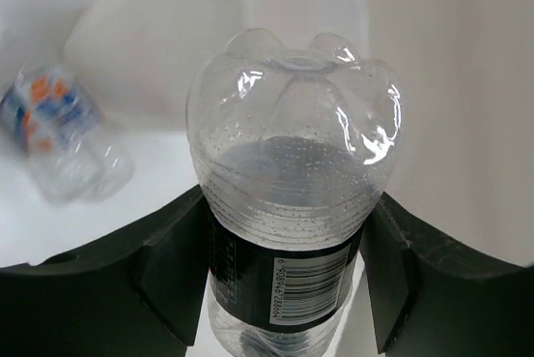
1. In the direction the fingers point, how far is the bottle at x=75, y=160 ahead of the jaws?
0.142 m
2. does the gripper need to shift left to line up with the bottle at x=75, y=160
Yes
